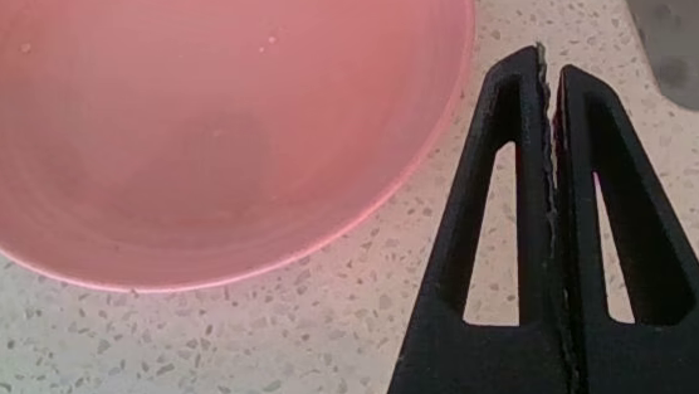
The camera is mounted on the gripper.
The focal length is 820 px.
Find the depth of the surface at <81, 76>.
1: 329 millimetres
2: 707 millimetres
1
please estimate depth for the surface at <164, 13>
1: 494 millimetres
2: 336 millimetres
2
Give me the range from the camera to the surface at <666, 150>.
1: 289 millimetres
2: 190 millimetres
1
At what distance from the camera does the surface at <45, 130> appear?
1: 649 millimetres
2: 317 millimetres
3: 155 millimetres
4: 76 millimetres
2
What is the distance between the camera and the surface at <441, 16>?
1: 85 millimetres
2: 301 millimetres
3: 45 millimetres
4: 160 millimetres
2
